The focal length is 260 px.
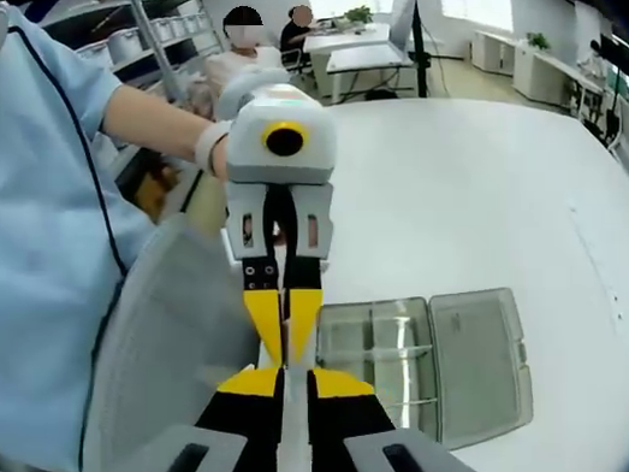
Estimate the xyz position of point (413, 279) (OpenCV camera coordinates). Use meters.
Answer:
(0.126, 0.054, 0.304)

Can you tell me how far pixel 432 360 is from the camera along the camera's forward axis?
20.7 centimetres

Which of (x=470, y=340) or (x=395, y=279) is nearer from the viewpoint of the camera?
(x=470, y=340)

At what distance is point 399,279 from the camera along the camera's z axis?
0.309m

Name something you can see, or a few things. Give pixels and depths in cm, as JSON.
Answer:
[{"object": "box", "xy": [381, 358], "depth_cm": 25.1}]

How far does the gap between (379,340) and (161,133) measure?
367mm

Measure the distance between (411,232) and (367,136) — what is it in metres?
0.287

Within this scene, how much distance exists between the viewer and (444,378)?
7.70 inches

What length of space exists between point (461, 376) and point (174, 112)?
453mm

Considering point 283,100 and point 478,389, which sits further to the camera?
point 478,389

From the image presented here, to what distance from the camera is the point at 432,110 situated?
0.582 meters

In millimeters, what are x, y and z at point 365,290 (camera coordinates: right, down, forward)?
(64, 68, 309)

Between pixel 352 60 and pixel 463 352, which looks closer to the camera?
pixel 463 352

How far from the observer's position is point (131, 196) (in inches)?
51.00

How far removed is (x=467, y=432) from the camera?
0.155 m

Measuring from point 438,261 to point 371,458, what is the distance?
0.309m

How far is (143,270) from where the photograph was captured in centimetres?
21.9

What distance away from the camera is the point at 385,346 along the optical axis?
0.259 metres
